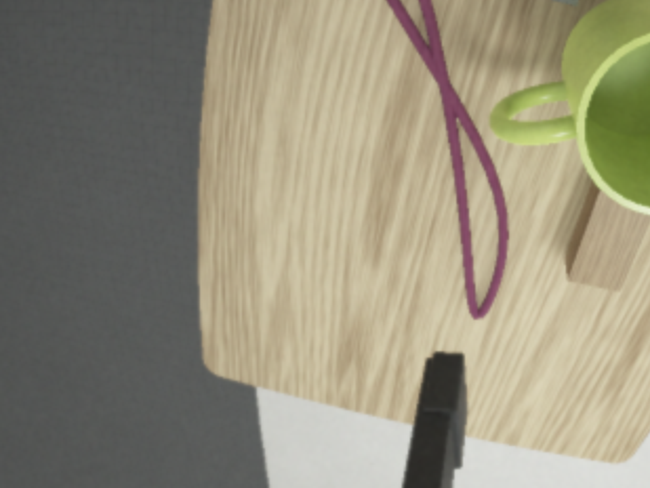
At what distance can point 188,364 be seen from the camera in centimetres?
196.5

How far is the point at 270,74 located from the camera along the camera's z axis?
32.8 centimetres

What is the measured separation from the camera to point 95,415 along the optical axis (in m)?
2.309

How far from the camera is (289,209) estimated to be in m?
0.372

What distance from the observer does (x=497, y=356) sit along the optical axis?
15.44 inches

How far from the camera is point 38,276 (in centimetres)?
194.3

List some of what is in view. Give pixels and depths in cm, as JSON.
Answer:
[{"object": "block", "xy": [604, 240], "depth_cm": 29.9}]

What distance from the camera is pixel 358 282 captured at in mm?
388

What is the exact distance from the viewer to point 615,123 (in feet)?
0.926
